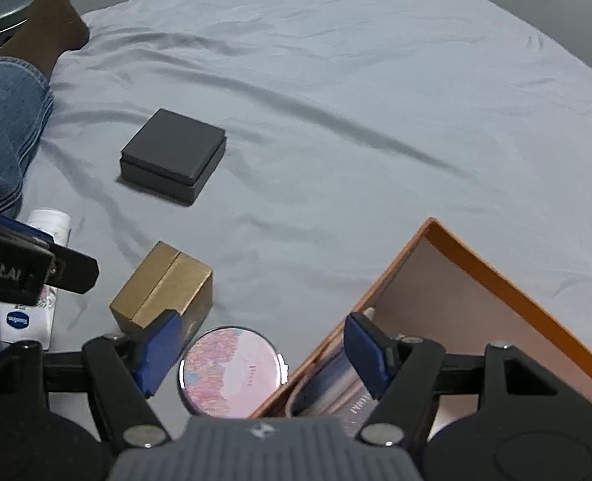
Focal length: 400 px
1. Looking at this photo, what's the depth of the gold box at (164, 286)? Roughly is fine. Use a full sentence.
The gold box at (164, 286) sits 217 millimetres from the camera.
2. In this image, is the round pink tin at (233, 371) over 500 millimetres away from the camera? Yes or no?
No
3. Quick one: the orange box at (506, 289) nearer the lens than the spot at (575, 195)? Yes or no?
Yes
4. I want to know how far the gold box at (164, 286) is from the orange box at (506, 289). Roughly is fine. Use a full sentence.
The real-world distance between the gold box at (164, 286) and the orange box at (506, 289) is approximately 185 millimetres.
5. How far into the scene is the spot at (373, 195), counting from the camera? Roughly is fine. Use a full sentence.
The range from the camera to the spot at (373, 195) is 350 millimetres.
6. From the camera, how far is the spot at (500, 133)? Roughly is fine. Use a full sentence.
Along the camera's viewing axis, the spot at (500, 133) is 461 millimetres out.
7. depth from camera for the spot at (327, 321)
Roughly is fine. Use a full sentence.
The spot at (327, 321) appears at a camera distance of 277 millimetres.
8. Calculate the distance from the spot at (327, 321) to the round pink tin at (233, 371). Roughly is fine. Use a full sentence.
Measured point to point, the spot at (327, 321) and the round pink tin at (233, 371) are 76 millimetres apart.
